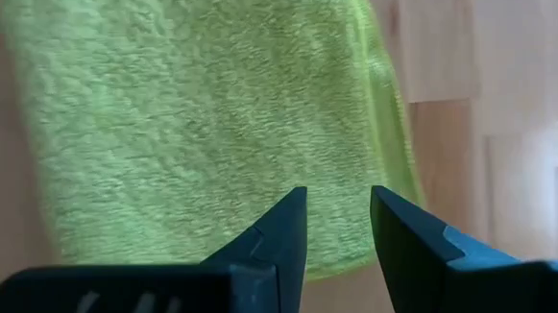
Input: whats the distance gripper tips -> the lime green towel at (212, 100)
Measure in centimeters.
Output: 8 centimeters
